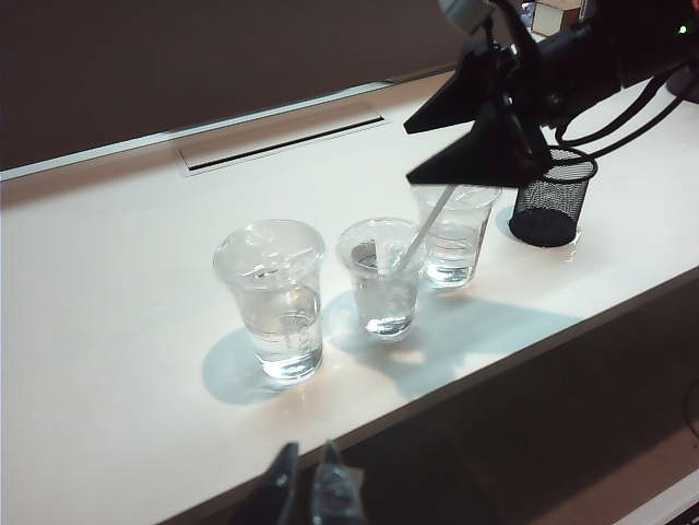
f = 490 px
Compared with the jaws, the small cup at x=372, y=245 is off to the right.
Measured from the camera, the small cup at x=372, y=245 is 49.1 cm away.
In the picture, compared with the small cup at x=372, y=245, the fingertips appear lower.
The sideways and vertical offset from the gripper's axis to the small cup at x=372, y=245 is 2.0 cm right and 14.3 cm down.
